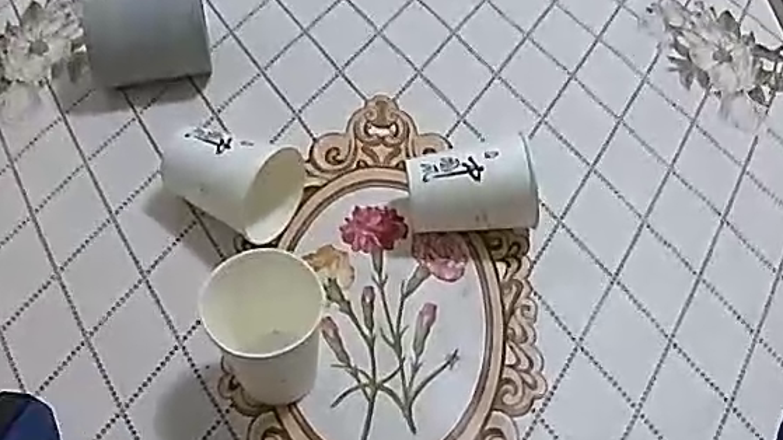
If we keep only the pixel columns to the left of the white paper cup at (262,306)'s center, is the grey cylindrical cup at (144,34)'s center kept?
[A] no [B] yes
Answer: [B]
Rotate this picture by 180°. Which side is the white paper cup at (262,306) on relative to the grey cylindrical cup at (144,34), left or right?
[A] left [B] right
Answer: [A]
